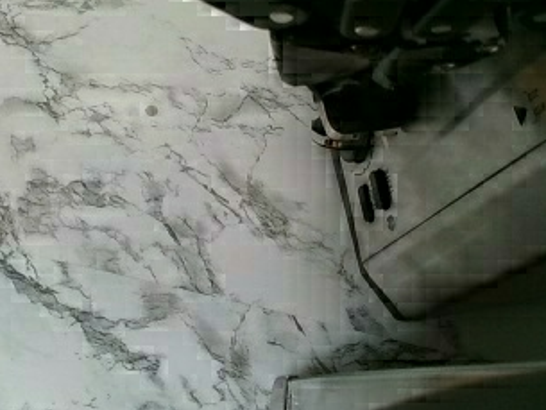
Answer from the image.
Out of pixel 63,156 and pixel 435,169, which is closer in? pixel 435,169
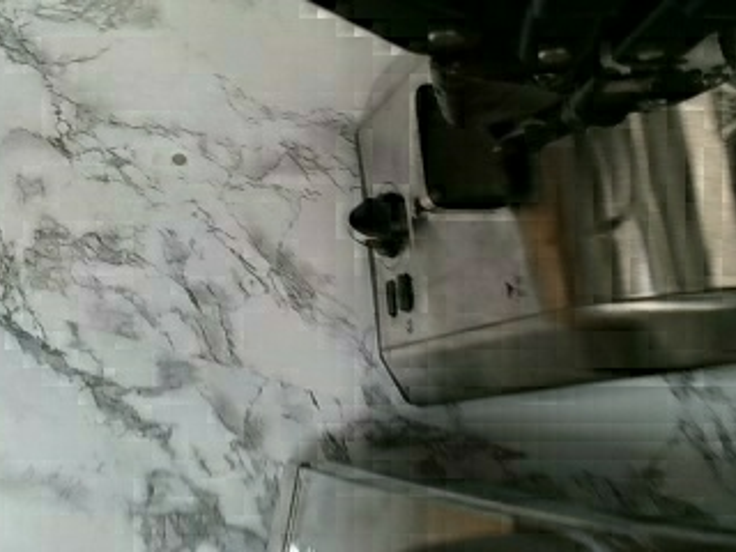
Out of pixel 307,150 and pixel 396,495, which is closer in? pixel 396,495
